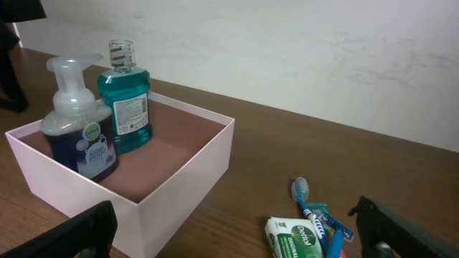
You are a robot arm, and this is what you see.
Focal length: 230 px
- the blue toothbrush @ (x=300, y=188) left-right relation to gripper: right
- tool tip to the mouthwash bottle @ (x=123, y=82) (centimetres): 28.9
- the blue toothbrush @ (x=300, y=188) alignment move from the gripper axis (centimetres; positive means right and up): 10.2, -14.5
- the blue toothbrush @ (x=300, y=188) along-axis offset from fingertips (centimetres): 19.4
